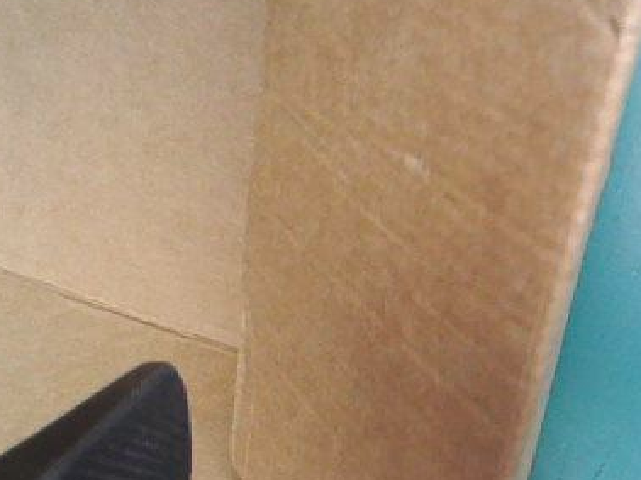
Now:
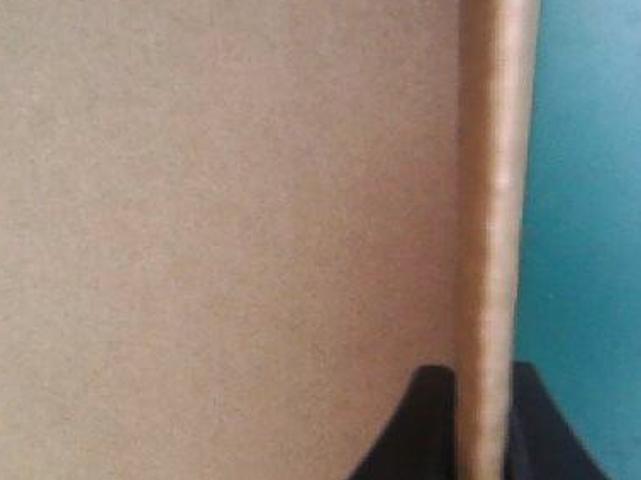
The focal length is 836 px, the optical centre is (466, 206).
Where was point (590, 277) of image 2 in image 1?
out of view
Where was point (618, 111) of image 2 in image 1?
out of view
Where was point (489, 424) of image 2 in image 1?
moved
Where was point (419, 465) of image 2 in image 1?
on the gripper
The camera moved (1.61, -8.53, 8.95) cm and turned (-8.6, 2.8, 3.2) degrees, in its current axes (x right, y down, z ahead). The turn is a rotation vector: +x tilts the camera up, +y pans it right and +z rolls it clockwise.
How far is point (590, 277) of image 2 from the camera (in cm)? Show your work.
Match in image 1: out of view, so can't triangulate
Depth ~ 18.4 cm
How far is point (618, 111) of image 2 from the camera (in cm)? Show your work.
Match in image 1: out of view, so can't triangulate
Depth ~ 17.9 cm
